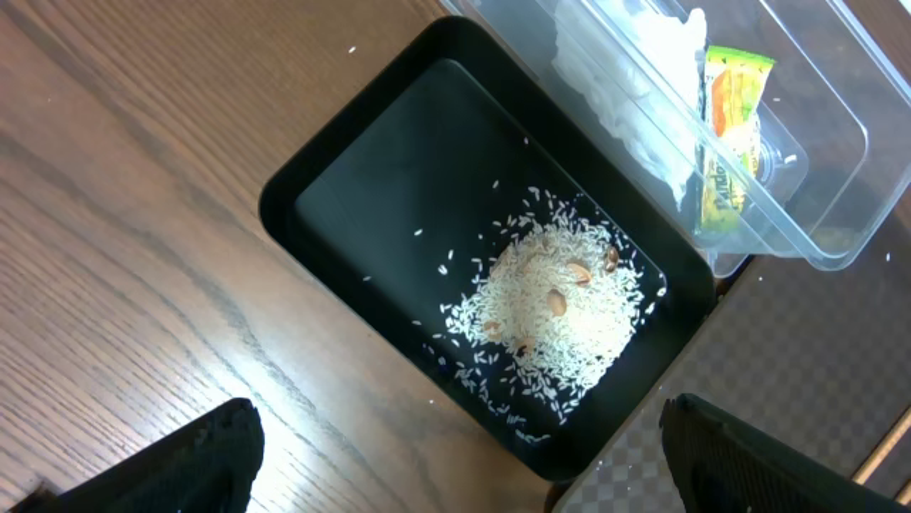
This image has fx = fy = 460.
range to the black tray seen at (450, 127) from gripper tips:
26.8 centimeters
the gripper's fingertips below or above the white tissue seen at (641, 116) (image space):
below
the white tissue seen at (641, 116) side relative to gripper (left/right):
right
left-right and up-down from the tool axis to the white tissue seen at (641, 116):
right 12.1 centimeters, up 2.2 centimeters
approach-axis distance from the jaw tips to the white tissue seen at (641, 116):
24.5 centimeters
